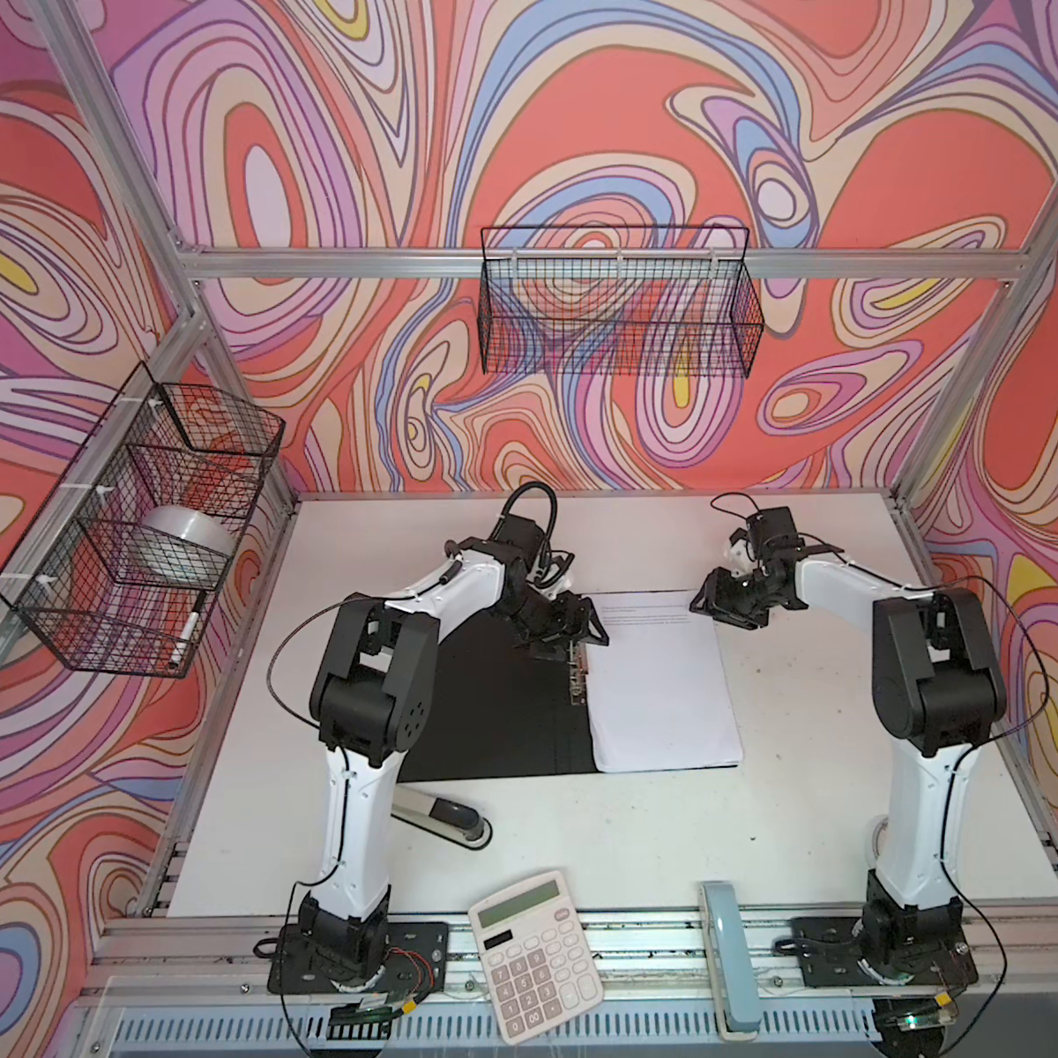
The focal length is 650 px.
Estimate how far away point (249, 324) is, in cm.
100.0
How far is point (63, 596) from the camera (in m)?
0.674
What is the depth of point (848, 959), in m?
0.743
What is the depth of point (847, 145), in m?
0.840
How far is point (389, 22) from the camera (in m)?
0.741
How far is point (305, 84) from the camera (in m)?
0.780
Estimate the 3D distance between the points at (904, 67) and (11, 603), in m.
1.134
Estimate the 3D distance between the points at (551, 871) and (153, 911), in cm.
49.6
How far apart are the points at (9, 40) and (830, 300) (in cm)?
104.6
